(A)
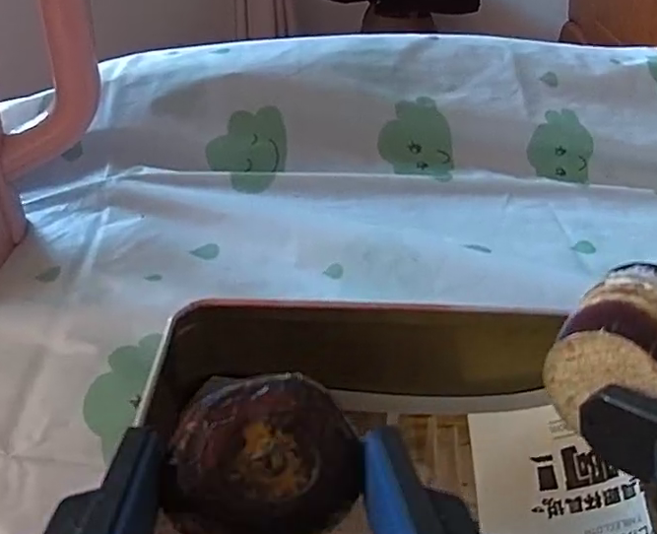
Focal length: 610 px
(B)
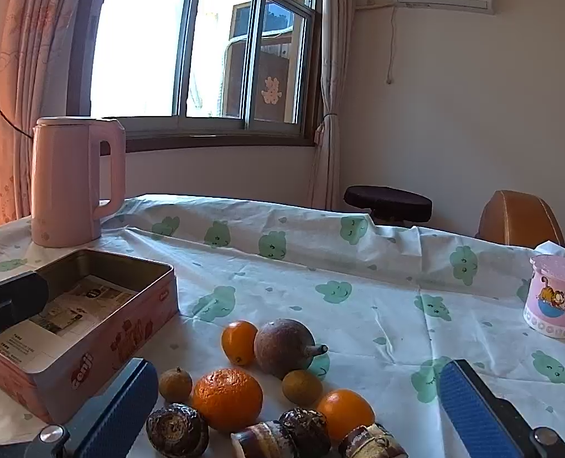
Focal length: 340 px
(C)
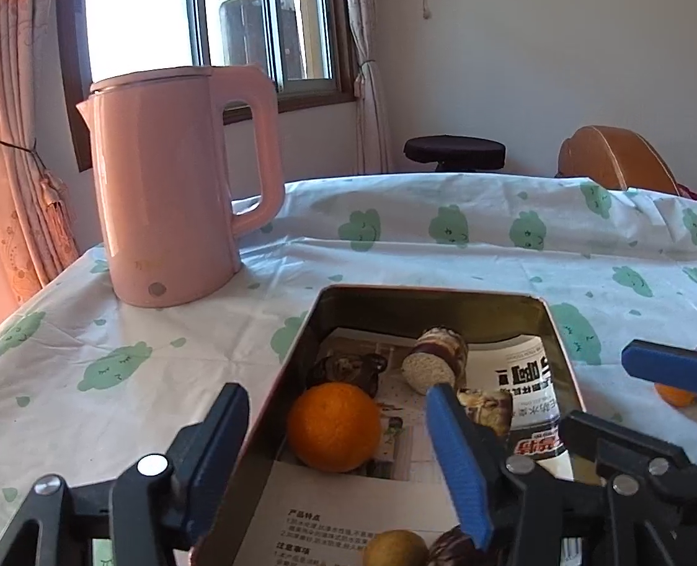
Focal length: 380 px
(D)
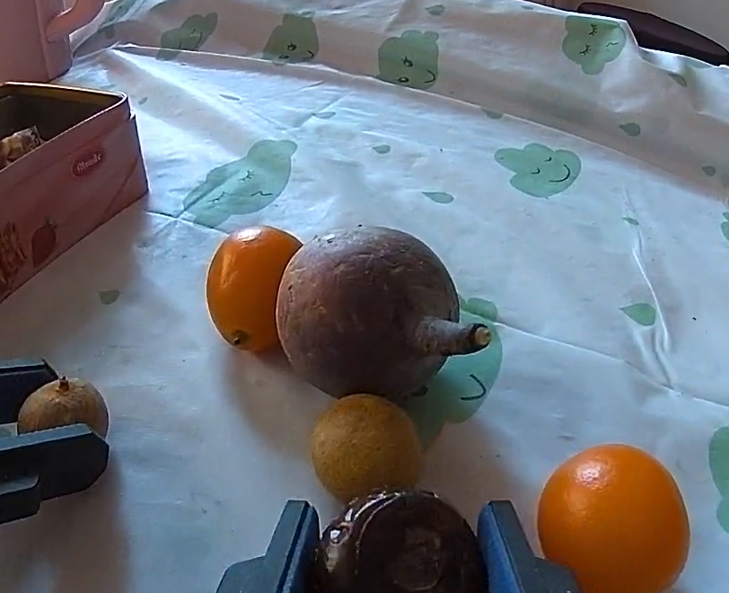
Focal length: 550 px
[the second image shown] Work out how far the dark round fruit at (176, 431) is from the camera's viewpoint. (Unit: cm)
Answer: 16.8 cm
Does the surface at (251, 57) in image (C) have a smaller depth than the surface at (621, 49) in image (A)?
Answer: no
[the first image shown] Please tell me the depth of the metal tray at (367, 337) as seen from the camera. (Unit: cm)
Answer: 19.1 cm
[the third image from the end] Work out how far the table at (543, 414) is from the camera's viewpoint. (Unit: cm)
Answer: 19.4 cm
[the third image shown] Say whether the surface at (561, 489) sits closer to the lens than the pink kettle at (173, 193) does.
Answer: yes
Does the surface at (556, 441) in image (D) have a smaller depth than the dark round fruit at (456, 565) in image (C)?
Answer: no
